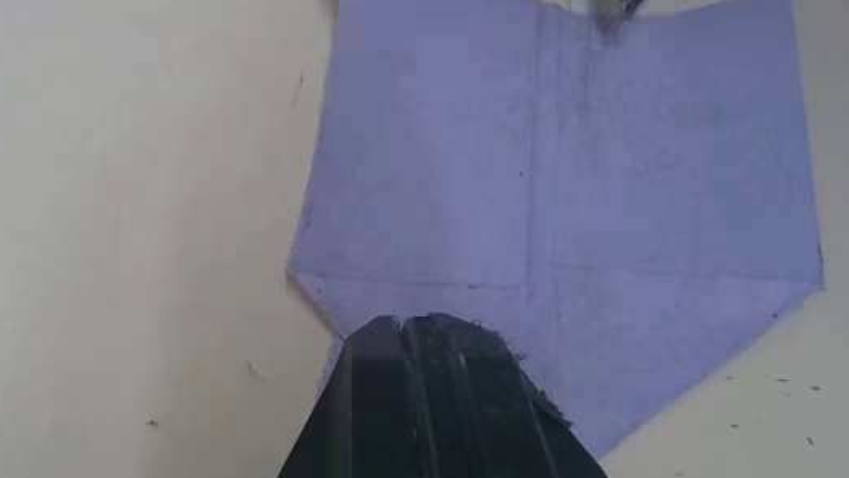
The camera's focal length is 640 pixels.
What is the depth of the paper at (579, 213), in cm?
10.8
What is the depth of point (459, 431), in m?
0.063
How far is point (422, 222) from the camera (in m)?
0.106
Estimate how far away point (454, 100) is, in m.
0.116
